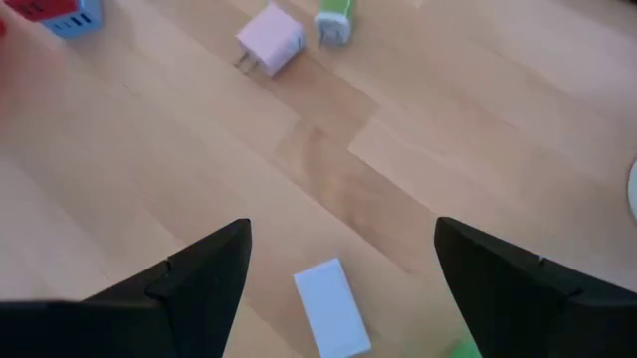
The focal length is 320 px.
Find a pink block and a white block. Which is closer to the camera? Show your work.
Pink block: pixel (271, 41), depth ≈ 26.1 cm
White block: pixel (330, 307), depth ≈ 22.0 cm
Depths: 22.0 < 26.1
Closer to the camera: white block
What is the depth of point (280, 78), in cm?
28.1
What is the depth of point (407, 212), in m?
0.245
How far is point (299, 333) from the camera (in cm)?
23.3
